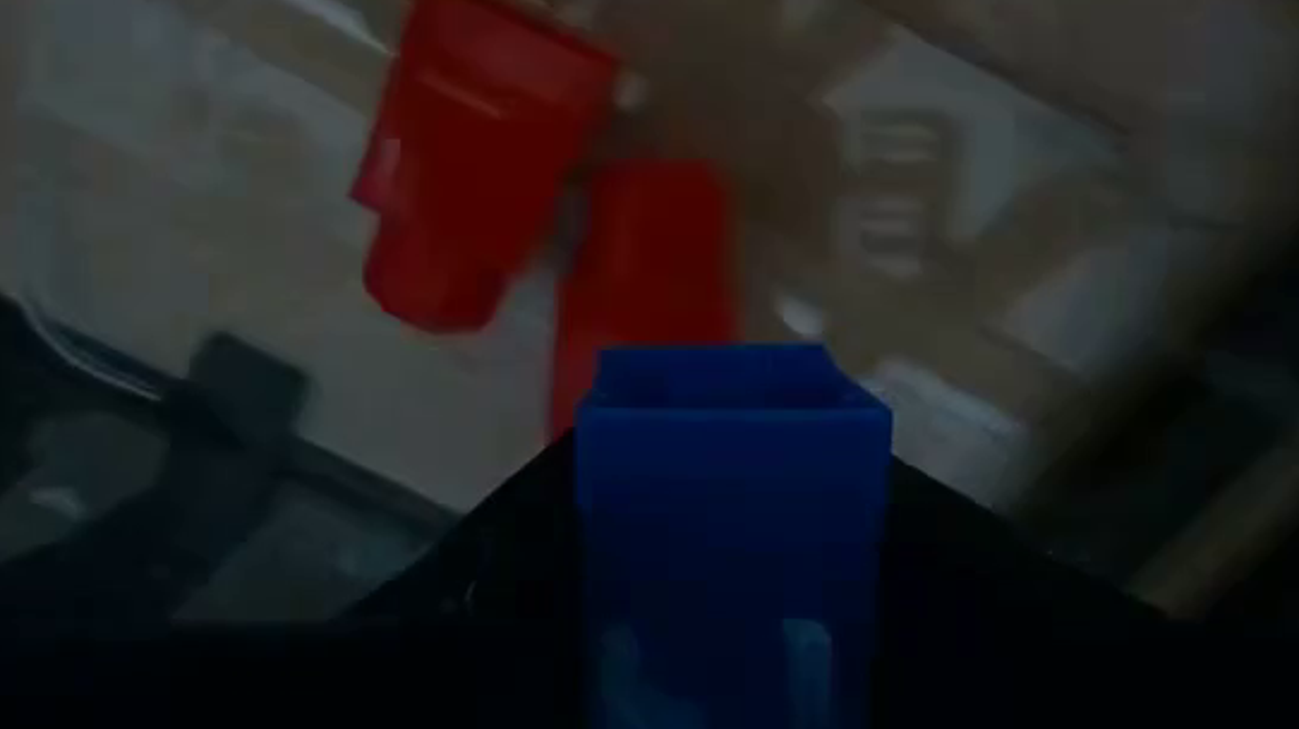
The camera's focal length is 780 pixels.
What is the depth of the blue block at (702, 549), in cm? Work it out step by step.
True size ≈ 3.0 cm
Edges: (583, 549), (880, 549)
Size in pixels = 880 − 583 = 297 px
Distance = focal length × true size ÷ size in pixels = 780 × 3.0 ÷ 297 = 7.9 cm
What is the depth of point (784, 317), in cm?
17.4
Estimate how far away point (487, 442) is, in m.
0.195
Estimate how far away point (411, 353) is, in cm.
18.6
